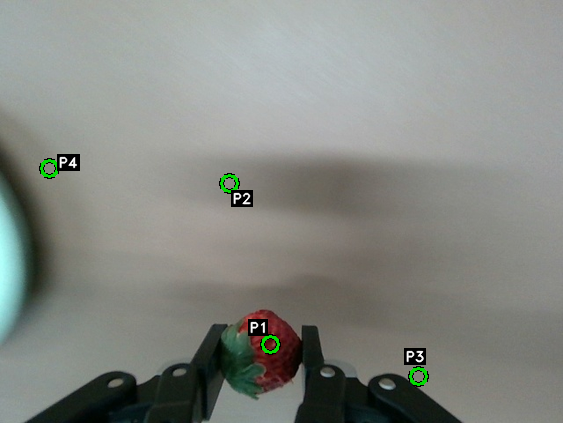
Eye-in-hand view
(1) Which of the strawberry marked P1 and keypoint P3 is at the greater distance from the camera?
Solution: keypoint P3
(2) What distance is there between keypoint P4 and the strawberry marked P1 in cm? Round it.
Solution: 18 cm
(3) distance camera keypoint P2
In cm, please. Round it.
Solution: 20 cm
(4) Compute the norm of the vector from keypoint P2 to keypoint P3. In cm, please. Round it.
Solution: 18 cm
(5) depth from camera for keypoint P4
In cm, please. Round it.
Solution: 21 cm
